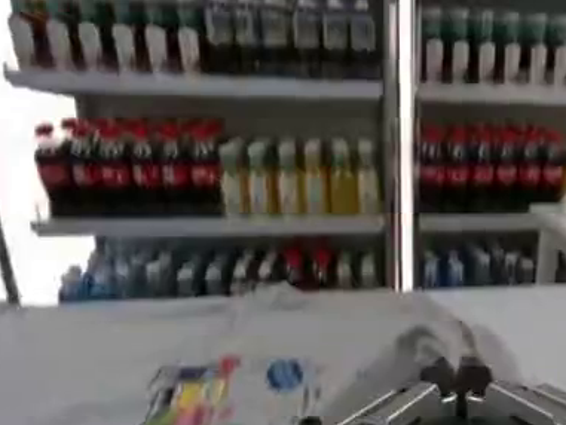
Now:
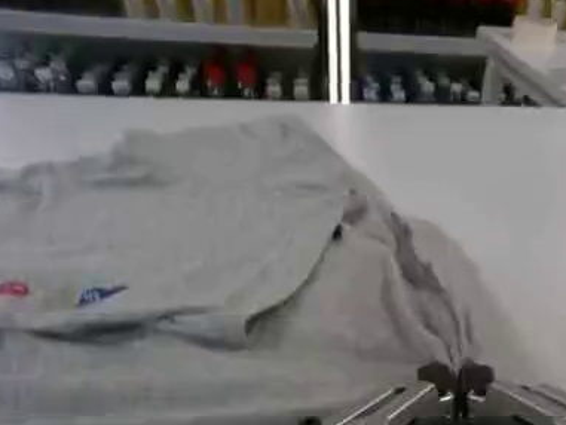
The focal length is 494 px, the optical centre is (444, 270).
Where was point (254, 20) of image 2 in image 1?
[331, 211]
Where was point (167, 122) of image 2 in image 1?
[267, 320]
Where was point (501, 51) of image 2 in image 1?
[554, 227]
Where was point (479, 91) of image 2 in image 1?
[533, 260]
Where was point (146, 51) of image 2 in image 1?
[236, 243]
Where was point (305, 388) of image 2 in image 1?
out of view
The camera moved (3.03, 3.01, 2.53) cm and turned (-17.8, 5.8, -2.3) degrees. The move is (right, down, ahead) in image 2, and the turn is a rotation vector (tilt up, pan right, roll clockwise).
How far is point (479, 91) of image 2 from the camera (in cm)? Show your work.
Same point in image 1: (533, 260)
Lens distortion: small
Without the rotation = (533, 260) rotated by (17.8, -5.8, 2.3) degrees = (489, 104)
Disparity in y = 104 - 91 = 13 px
Pixels from centre = 104 - 270 = -166 px
Depth = (focal length × move down - pixels from centre × move ahead) / disparity = (494 × 3.01 - (-166) × 2.53) / 13 = (1486.94 - (-419.98)) / 13 = 1906.92 / 13 = 146.7 cm
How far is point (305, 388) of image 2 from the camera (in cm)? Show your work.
Same point in image 1: out of view, so can't triangulate
Estimated depth ≈ 23.6 cm
